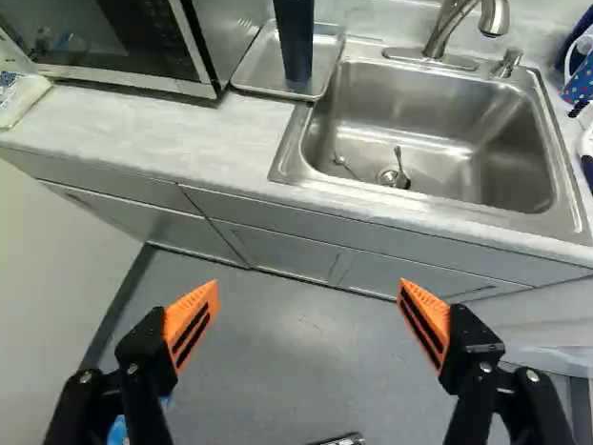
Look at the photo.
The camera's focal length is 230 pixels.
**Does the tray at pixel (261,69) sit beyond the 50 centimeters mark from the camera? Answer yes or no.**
yes

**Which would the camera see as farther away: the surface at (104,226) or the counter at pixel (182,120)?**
the surface at (104,226)

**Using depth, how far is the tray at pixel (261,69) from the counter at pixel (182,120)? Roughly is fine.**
around 26 centimeters

